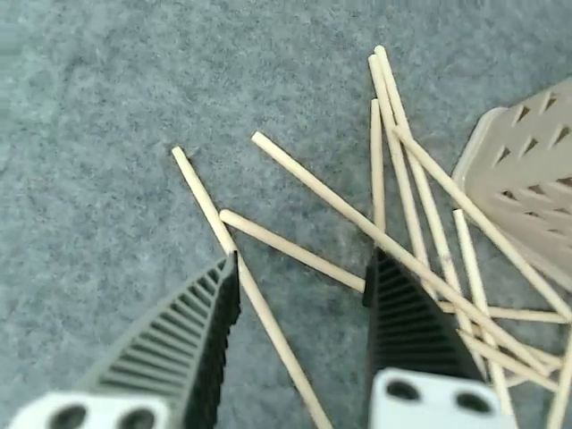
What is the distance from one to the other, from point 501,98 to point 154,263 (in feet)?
0.626

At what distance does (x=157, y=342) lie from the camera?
3.60 inches

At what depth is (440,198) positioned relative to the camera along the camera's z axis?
0.199 m

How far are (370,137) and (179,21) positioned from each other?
0.104 meters

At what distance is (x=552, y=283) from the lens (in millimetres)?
205

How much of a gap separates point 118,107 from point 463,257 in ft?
0.571

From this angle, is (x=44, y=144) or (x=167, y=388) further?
(x=44, y=144)

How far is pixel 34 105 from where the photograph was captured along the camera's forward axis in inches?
6.69

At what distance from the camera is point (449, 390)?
0.248ft

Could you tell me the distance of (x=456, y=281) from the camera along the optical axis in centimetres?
19.4

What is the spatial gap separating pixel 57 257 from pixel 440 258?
170mm

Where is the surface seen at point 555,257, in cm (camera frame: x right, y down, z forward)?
(13.2, 2.0, 19.7)

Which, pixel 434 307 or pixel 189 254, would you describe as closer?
pixel 434 307

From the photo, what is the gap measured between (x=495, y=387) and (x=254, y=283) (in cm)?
12.4

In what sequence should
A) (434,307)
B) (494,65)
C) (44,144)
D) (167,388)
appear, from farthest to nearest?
(494,65) > (44,144) > (434,307) > (167,388)

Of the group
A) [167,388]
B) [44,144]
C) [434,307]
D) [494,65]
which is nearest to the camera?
[167,388]

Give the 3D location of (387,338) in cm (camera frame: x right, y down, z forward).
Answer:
(2.3, 2.8, 9.3)

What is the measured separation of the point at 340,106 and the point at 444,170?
60mm

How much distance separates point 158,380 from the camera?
82mm

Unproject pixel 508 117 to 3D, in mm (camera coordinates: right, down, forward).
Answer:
(106, -47, 192)

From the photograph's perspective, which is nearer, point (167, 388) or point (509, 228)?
point (167, 388)

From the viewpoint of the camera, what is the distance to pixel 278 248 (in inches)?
7.17

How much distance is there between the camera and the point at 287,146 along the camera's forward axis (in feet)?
0.617
